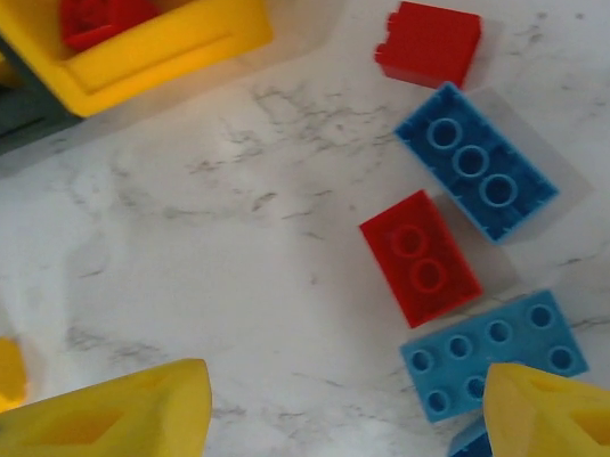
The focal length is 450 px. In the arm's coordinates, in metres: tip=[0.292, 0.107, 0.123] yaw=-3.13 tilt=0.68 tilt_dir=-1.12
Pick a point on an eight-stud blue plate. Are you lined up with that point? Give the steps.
Eight-stud blue plate: pixel (494, 351)
Going straight down, the gripper lands at: (423, 340)
Gap right in the picture ~ 0.027 m
Gap up in the picture ~ -0.003 m
Picture right, in the arm's axes = (cos(yaw), sin(yaw)) = (cos(-3.13), sin(-3.13)) = (-1.000, -0.012)
Picture up, in the arm's axes = (-sin(yaw), cos(yaw)) = (0.012, -1.000)
Move = gap right * picture right + gap up * picture up = 0.027 * (-1.000, -0.012) + (-0.003) * (0.012, -1.000) = (-0.027, 0.003) m
New position = tip + move = (0.292, 0.107) + (-0.027, 0.003) = (0.265, 0.110) m
Distance to move = sqrt((-0.027)**2 + 0.003**2) = 0.027 m
Lined up (within 0.02 m)? 0.027 >= 0.02, so no
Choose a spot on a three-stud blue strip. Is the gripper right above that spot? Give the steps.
Three-stud blue strip: pixel (477, 161)
Going straight down, the gripper lands at: (423, 340)
Gap right in the picture ~ 0.024 m
Gap up in the picture ~ 0.072 m
Picture right, in the arm's axes = (cos(yaw), sin(yaw)) = (cos(-3.13), sin(-3.13)) = (-1.000, -0.012)
Picture up, in the arm's axes = (-sin(yaw), cos(yaw)) = (0.012, -1.000)
Move = gap right * picture right + gap up * picture up = 0.024 * (-1.000, -0.012) + 0.072 * (0.012, -1.000) = (-0.023, -0.072) m
New position = tip + move = (0.292, 0.107) + (-0.023, -0.072) = (0.269, 0.035) m
Distance to move = sqrt((-0.023)**2 + (-0.072)**2) = 0.076 m
Lined up (within 0.02 m)? 0.076 >= 0.02, so no
